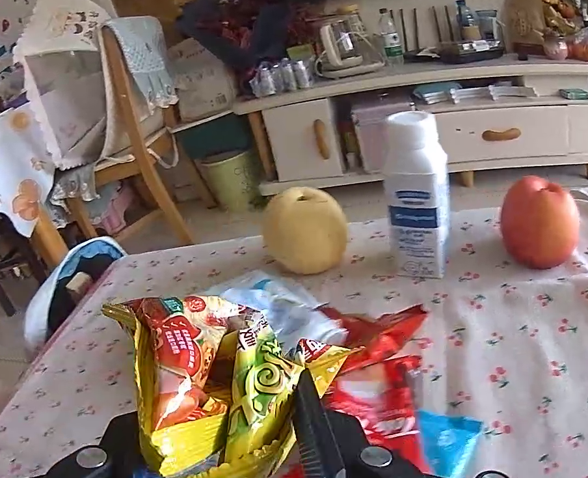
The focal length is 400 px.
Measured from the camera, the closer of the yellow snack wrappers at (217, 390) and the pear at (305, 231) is the yellow snack wrappers.
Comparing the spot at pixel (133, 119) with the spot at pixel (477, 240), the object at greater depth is the spot at pixel (133, 119).
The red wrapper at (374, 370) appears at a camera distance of 23.3 centimetres.
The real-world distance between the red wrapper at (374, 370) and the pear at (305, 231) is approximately 15.4 centimetres.
